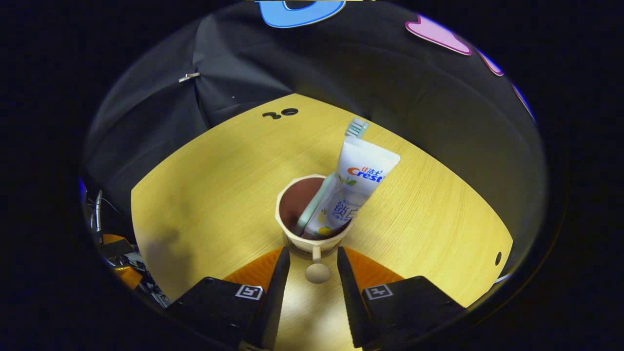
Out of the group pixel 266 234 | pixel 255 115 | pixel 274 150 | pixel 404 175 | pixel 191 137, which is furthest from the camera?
pixel 191 137

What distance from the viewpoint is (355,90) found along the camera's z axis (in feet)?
1.134

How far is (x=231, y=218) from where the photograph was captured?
0.244 m

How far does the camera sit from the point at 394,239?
0.692 feet

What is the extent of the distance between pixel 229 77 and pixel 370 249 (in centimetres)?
82.9

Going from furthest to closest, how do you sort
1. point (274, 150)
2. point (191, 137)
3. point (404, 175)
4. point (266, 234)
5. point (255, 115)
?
point (191, 137), point (255, 115), point (274, 150), point (404, 175), point (266, 234)

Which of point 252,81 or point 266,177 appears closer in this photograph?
point 266,177

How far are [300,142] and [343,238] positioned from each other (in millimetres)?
256

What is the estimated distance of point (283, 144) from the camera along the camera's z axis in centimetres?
35.9

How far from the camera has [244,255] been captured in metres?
0.203

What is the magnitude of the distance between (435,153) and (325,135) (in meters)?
0.297

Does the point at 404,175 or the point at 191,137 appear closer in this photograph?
the point at 404,175

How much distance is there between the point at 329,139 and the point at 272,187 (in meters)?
0.187

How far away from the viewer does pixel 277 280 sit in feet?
0.270

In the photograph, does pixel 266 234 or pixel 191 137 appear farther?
pixel 191 137

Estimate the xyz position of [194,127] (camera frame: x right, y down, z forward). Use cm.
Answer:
(-67.2, -33.6, 66.0)

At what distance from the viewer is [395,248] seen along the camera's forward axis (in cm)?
20.1

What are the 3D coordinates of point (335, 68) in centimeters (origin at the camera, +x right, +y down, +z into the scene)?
(6.0, -33.5, 31.1)

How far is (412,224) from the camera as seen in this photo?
0.223 m

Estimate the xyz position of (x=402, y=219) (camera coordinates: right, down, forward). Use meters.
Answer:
(0.157, 0.078, 0.232)

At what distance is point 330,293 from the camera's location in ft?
0.541

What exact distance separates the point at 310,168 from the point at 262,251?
7.64 inches

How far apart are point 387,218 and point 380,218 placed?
0.015 meters
